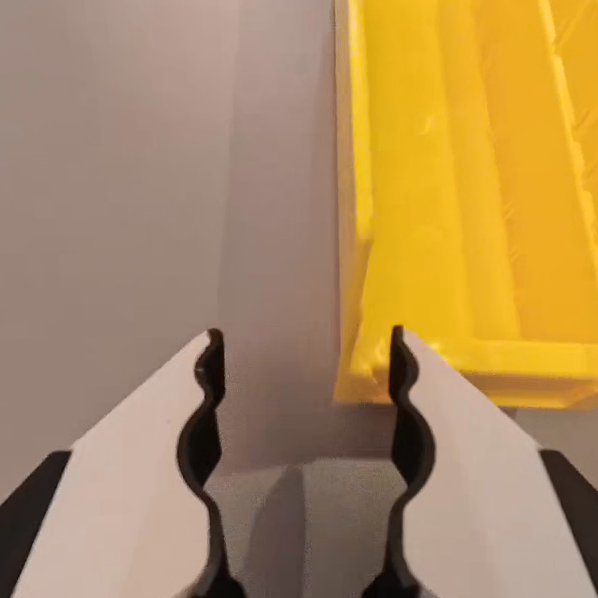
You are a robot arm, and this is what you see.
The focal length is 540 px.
Prompt: does the spot at pixel (12, 11) exceed 0.1 m in distance from the camera
(yes/no)
Response: Yes

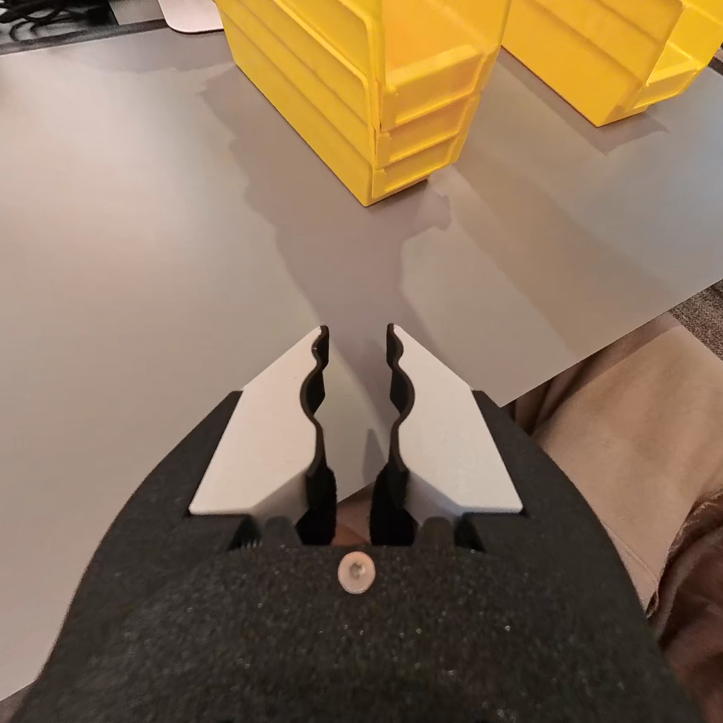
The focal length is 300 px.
Prompt: does the spot at pixel (359, 311) exceed 0.15 m in distance from the camera
(yes/no)
Response: Yes

